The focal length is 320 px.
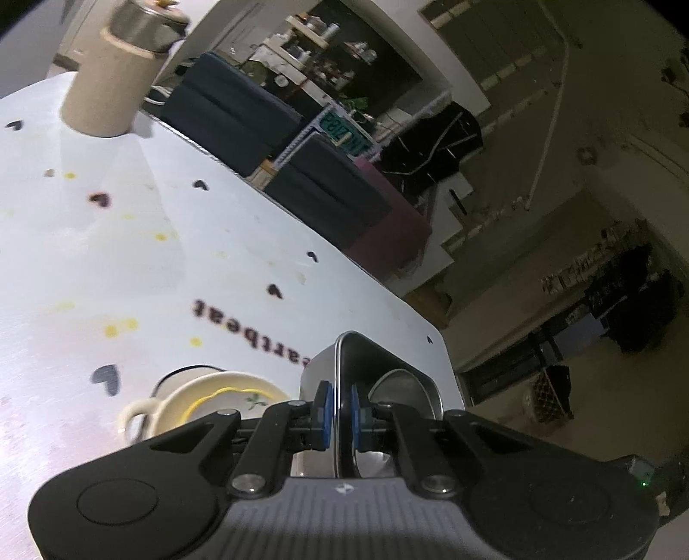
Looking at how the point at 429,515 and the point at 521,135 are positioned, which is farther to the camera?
the point at 521,135

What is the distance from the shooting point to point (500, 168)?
2.04 meters

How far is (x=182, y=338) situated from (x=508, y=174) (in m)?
2.53

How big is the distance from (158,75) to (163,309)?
1.290 ft

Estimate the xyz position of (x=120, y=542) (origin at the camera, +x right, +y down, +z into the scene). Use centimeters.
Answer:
(-3.6, 3.7, 3.3)

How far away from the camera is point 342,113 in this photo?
1788 millimetres

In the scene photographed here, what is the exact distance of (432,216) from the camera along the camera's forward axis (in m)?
2.33

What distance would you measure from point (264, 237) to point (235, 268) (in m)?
0.12

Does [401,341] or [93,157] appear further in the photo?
[401,341]

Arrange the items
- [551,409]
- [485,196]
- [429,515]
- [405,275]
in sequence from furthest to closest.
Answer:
[405,275] > [485,196] > [551,409] > [429,515]

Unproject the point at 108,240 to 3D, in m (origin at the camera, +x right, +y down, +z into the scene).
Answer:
(-0.276, -0.089, 0.297)

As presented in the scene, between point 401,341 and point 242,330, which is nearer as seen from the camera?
point 242,330

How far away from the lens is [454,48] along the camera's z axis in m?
1.44

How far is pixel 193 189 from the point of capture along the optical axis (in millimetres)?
464

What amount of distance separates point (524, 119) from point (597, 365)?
195.3cm

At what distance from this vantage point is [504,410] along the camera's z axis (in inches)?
94.17

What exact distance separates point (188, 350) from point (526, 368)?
2.96 metres

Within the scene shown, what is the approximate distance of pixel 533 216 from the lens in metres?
2.46

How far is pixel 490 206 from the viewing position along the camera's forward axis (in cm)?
228.3

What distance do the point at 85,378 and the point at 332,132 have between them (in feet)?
6.79

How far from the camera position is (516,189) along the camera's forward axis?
216.9 cm

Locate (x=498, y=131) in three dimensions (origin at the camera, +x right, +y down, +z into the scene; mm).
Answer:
(1100, -1314, 1827)

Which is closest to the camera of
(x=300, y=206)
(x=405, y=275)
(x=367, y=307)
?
(x=367, y=307)
